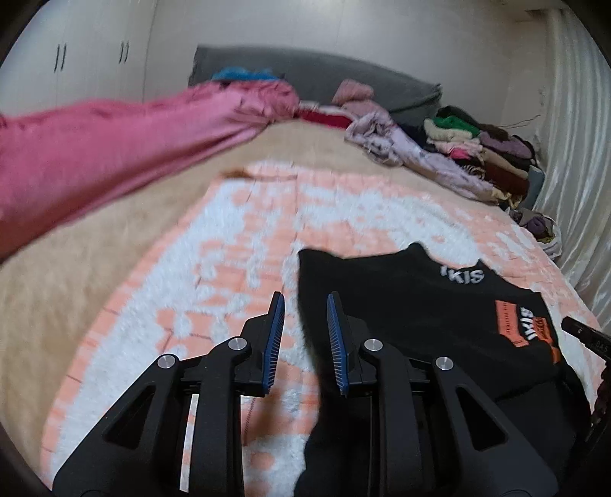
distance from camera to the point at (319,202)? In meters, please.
Its depth is about 0.396 m.
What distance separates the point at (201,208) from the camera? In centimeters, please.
32.0 cm or so.
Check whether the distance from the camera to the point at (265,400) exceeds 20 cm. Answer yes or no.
no
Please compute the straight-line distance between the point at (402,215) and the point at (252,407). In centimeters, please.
Best guess: 39.3 cm.
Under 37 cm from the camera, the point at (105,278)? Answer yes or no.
yes
